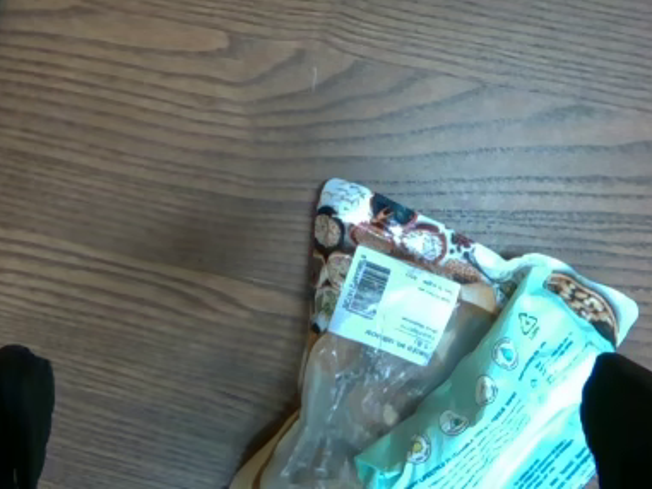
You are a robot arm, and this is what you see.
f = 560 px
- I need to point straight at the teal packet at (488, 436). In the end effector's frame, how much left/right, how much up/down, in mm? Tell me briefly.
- The gripper should go 72 millimeters right and 116 millimeters down.
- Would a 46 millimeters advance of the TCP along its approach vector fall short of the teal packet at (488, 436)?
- yes
